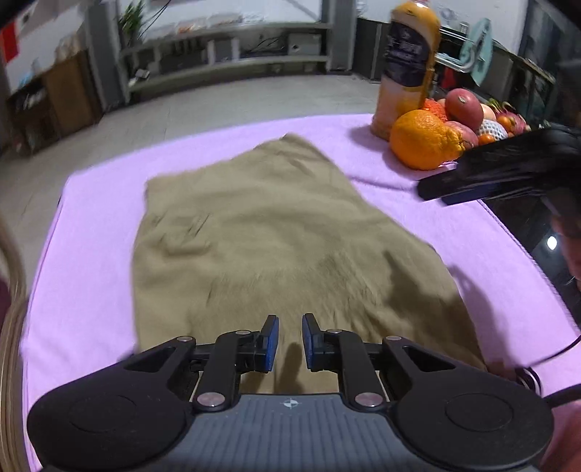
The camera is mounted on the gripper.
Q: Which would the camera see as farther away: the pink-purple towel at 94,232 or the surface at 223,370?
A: the pink-purple towel at 94,232
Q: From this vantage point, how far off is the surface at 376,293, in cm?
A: 22.4 cm
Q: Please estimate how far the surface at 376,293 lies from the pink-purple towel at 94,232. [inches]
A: 13.6 in
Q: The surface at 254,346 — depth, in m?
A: 0.101 m
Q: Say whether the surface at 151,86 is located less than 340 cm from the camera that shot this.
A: yes
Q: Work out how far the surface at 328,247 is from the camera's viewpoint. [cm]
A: 25.6 cm
